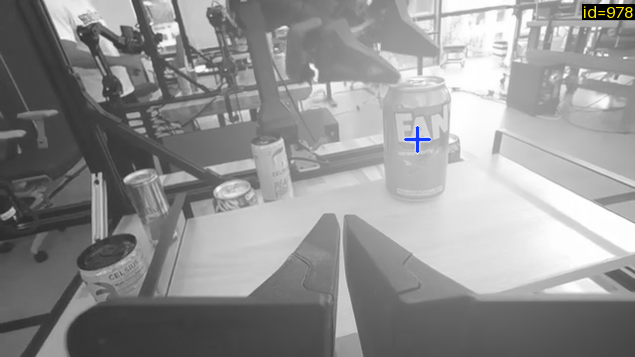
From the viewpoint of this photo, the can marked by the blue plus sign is 0.310 m away.
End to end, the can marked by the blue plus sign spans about 0.125 m.
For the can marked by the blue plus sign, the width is 0.062 m.
